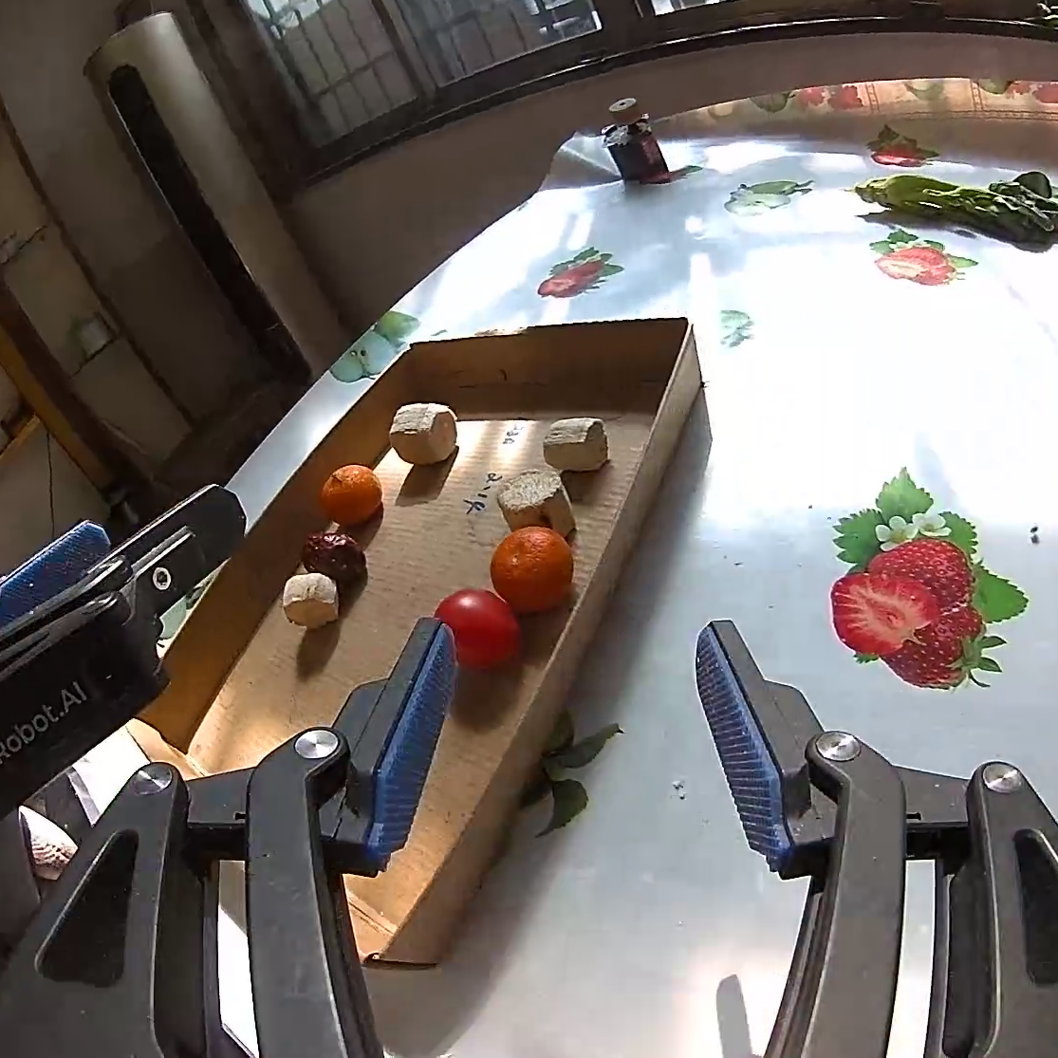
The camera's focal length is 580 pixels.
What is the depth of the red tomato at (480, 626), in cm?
22.1
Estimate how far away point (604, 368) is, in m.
0.321
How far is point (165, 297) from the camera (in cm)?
152.2
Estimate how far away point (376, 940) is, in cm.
13.3
